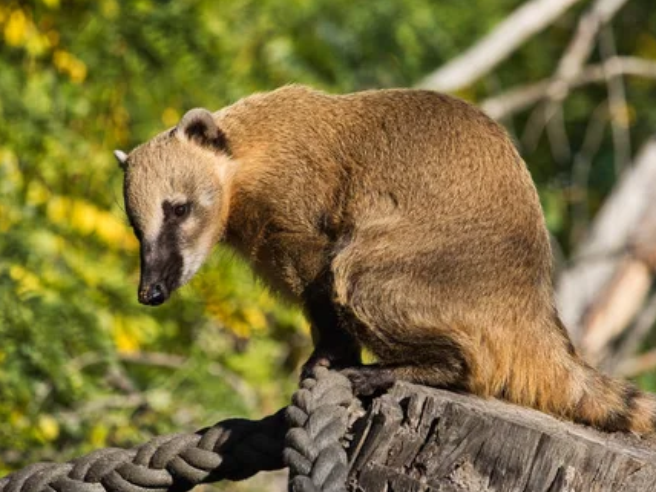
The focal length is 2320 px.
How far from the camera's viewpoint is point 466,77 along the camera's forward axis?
16.0 metres

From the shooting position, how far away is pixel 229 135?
9227 mm

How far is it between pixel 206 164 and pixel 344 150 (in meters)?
0.78

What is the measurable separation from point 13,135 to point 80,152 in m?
0.75

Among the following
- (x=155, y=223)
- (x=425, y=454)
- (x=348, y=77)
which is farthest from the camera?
(x=348, y=77)

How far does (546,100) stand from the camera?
58.3ft

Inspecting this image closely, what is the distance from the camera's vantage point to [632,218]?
16.0 metres

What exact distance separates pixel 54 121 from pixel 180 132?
4.22m

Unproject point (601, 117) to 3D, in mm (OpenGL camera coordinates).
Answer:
(2229, 1049, -18929)

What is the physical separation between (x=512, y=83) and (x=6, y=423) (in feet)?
32.9

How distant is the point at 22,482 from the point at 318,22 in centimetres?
1048

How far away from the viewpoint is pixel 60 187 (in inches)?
522

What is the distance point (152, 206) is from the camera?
8.76 meters

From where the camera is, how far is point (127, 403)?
12.2m

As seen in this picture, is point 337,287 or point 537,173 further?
point 537,173

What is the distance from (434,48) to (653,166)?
2.15m

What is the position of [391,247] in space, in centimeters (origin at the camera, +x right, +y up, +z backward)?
(21, 0, -757)

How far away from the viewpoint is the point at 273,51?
51.7 ft

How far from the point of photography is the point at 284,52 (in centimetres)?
1573

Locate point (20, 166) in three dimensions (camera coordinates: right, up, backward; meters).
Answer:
(-1.72, 0.45, -13.00)

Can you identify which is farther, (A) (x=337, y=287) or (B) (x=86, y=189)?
(B) (x=86, y=189)

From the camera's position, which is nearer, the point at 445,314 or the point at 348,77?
the point at 445,314

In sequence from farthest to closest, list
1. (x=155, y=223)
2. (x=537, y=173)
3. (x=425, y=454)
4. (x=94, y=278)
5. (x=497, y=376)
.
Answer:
(x=537, y=173) → (x=94, y=278) → (x=155, y=223) → (x=497, y=376) → (x=425, y=454)
